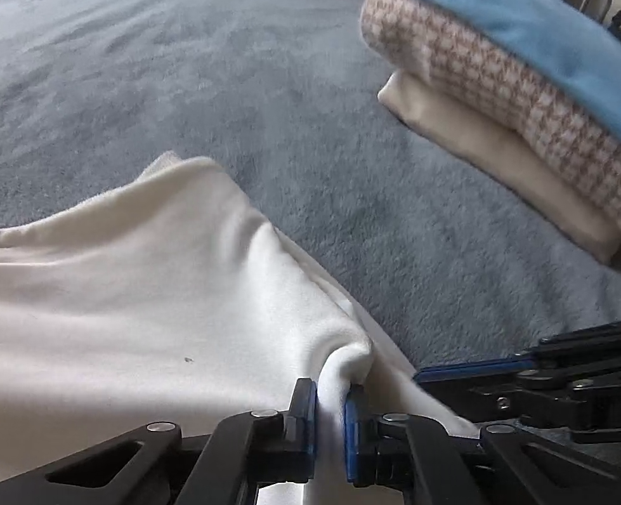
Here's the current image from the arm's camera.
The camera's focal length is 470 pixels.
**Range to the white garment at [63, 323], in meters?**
0.165 meters

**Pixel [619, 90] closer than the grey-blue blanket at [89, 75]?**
yes

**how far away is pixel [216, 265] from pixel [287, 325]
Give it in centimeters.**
4.5 centimeters

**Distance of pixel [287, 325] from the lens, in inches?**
6.8 inches

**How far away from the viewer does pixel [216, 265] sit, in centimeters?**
19.7 centimeters

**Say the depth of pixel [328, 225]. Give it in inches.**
11.2 inches

